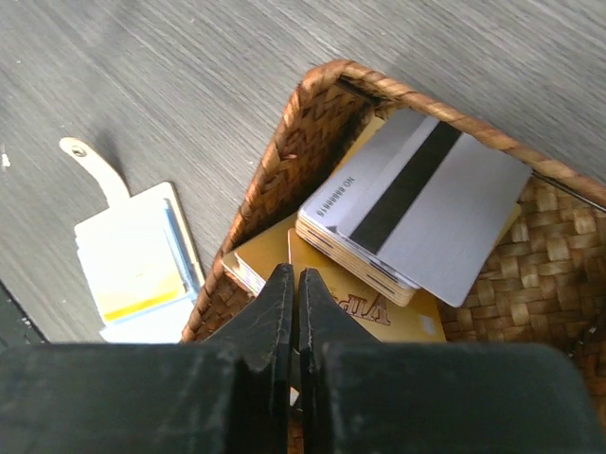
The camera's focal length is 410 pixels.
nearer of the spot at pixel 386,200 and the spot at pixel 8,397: The spot at pixel 8,397.
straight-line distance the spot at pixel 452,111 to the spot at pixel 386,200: 3.9 cm.
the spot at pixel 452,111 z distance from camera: 14.3 cm.
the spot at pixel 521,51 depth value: 18.7 cm.
